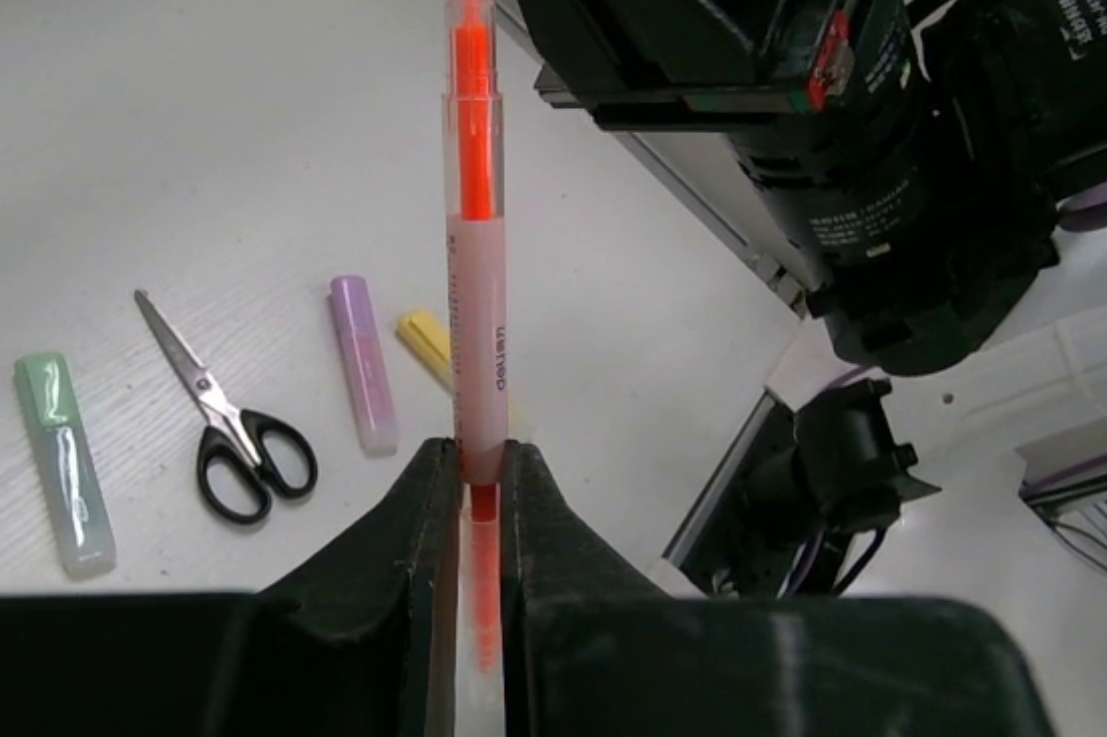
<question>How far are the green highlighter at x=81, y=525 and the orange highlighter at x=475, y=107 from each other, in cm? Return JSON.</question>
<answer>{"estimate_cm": 35.7}</answer>
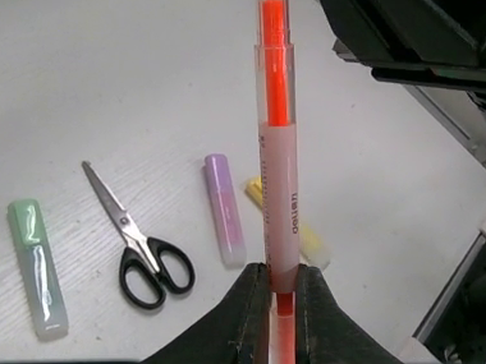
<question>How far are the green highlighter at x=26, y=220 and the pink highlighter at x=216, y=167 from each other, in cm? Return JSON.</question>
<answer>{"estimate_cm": 17.9}</answer>
